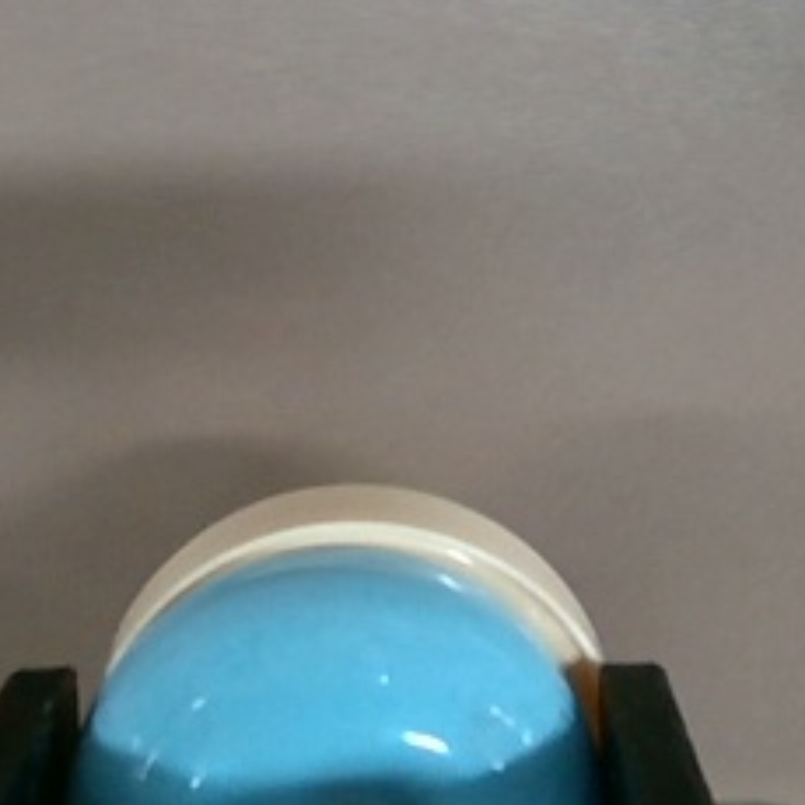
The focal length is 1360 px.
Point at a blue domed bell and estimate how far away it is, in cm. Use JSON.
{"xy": [337, 792], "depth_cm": 12.4}
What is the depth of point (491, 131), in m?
0.22
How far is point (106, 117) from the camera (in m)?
0.21
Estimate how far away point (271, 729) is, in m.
0.13
